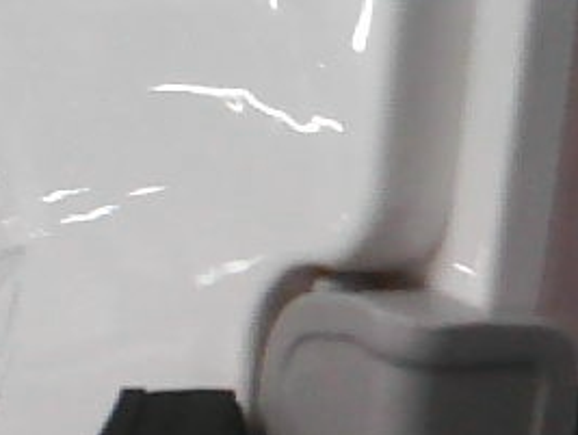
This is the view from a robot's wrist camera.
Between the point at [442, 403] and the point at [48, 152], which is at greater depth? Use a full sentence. Of the point at [442, 403] and the point at [48, 152], the more distant from the viewpoint is the point at [48, 152].
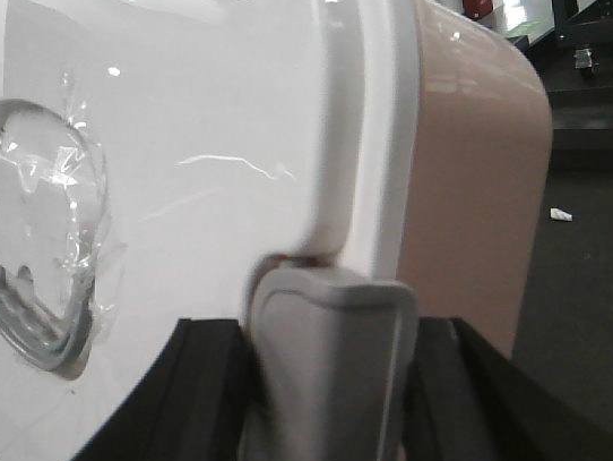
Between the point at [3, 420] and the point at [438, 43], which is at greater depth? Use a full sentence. Of the point at [3, 420] and the point at [438, 43], the more distant from the viewpoint is the point at [3, 420].
